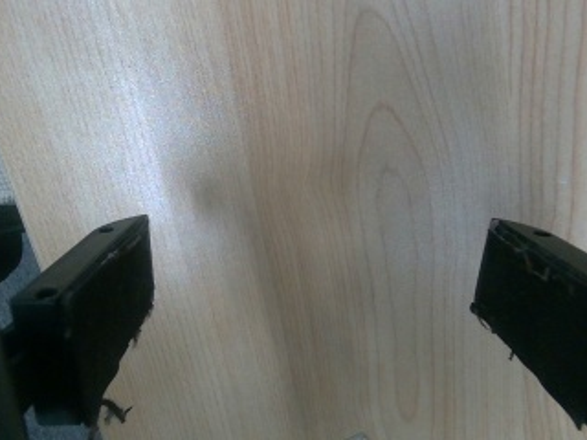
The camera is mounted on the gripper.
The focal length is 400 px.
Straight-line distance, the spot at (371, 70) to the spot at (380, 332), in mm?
I get 92 millimetres.
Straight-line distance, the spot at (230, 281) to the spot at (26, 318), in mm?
I get 80 millimetres.
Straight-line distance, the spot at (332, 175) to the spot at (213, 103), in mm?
I get 44 millimetres.
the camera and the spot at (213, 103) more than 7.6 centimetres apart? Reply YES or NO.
YES
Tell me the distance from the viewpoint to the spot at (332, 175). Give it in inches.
Approximately 5.2 inches.
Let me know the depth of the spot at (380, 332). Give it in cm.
The camera is 14.8 centimetres from the spot at (380, 332).
